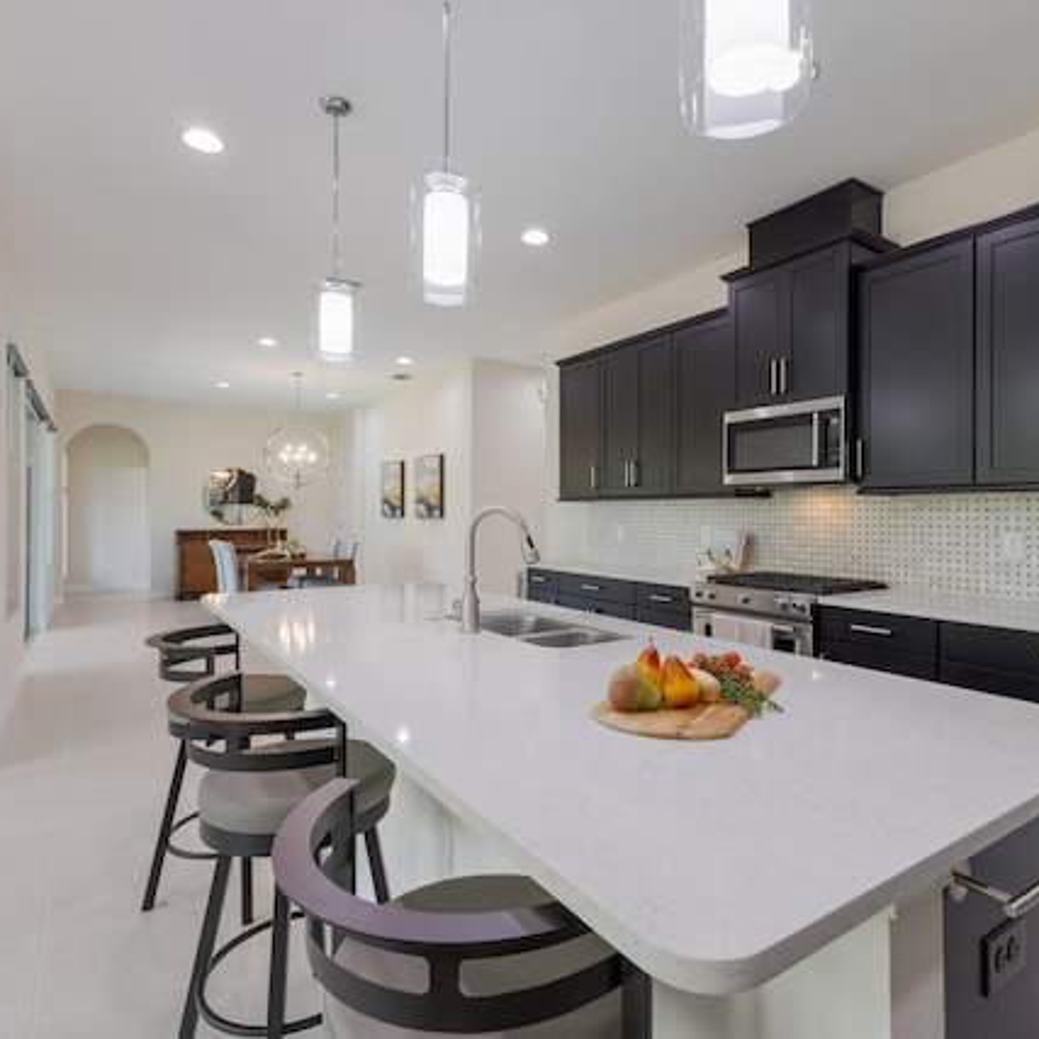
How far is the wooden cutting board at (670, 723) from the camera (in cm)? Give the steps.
Edges: (592, 718), (750, 719)
True span ≈ 27.9 cm
Span in the image = √((750 - 592)² + (719 - 718)²) = 158 px
Focal length ≈ 730 px
Depth = focal length · true span / span in the image = 730 · 27.9 / 158 = 128.9 cm
